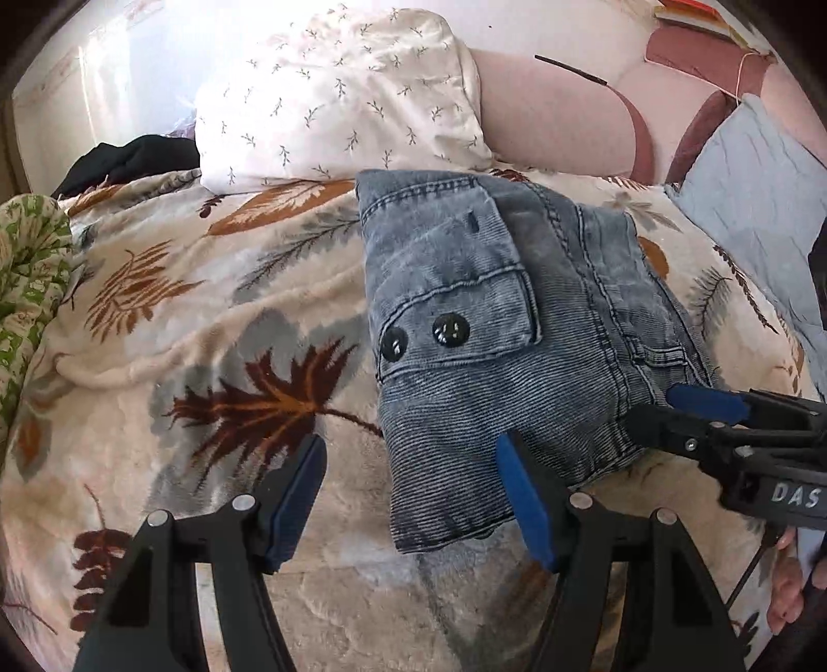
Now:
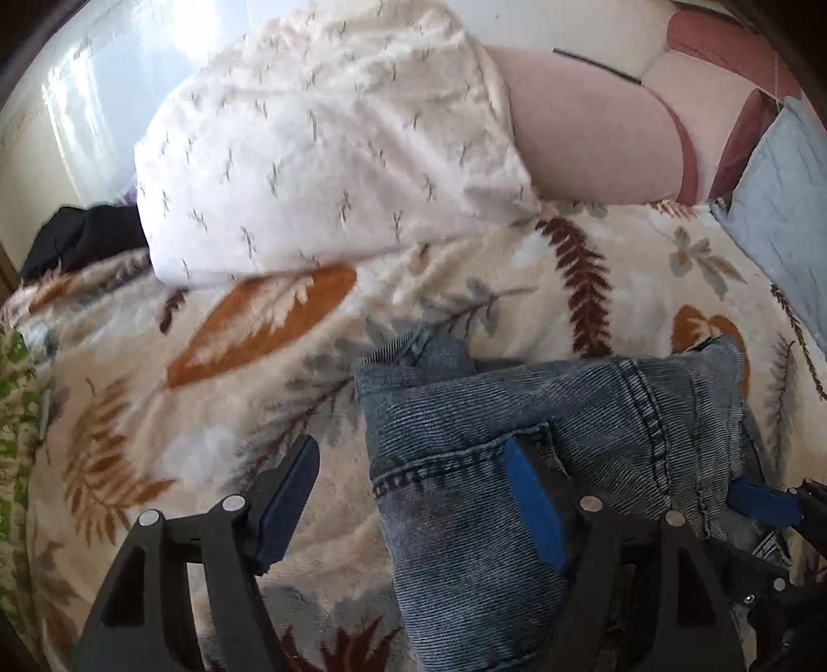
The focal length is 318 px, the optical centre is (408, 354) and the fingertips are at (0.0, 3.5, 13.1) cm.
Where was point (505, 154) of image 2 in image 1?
[467, 118]
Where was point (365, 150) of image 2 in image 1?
[371, 107]
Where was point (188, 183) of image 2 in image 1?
[243, 116]
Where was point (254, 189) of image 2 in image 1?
[294, 123]
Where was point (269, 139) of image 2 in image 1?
[308, 94]
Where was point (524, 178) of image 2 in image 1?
[478, 132]
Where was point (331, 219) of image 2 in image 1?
[343, 148]
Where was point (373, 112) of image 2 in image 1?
[379, 84]
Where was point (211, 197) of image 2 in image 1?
[261, 126]
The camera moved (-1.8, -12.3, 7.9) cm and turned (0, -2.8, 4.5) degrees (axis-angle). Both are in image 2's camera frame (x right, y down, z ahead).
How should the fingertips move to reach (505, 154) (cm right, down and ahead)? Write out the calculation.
Same point in image 1: (467, 118)
Lens distortion: too large to triangulate
Depth: about 22.0 cm
Right of the camera: about 8.2 cm
Down from the camera: about -16.8 cm
From the fingertips = (right, down, depth) - fingertips = (8.2, -16.8, 22.0) - (0.0, 3.5, 13.1) = (8.2, -20.3, 8.9) cm
Between the fingers? no
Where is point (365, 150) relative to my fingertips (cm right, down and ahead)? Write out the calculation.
Same point in image 1: (371, 107)
Lens distortion: too large to triangulate
Depth: about 19.6 cm
Right of the camera: about -3.1 cm
Down from the camera: about -14.9 cm
From the fingertips = (right, down, depth) - fingertips = (-3.1, -14.9, 19.6) - (0.0, 3.5, 13.1) = (-3.1, -18.4, 6.5) cm
Between the fingers? no
